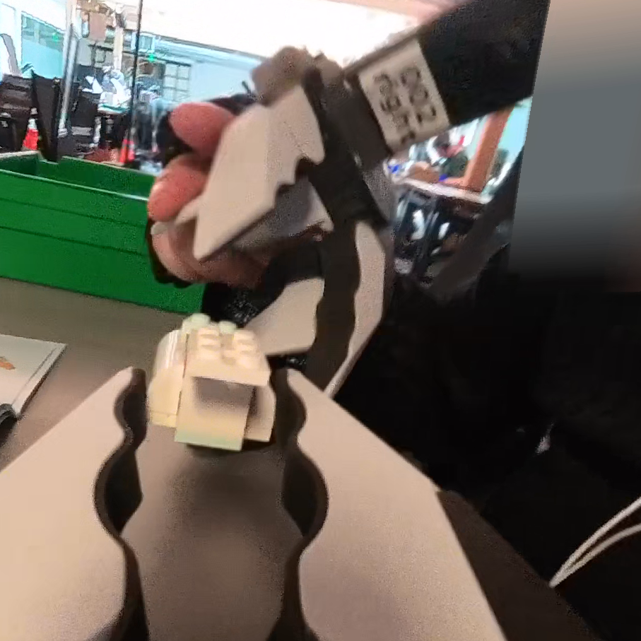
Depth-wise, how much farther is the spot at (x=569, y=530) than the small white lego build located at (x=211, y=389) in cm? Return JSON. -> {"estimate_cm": 15}
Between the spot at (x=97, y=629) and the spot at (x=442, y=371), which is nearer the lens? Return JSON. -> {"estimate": "spot at (x=97, y=629)"}
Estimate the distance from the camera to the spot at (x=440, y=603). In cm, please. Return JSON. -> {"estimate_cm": 7}
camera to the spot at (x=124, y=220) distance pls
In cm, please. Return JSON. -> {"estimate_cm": 53}
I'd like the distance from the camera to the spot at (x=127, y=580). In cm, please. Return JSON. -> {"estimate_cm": 7}
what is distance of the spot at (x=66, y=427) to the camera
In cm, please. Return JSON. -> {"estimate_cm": 10}
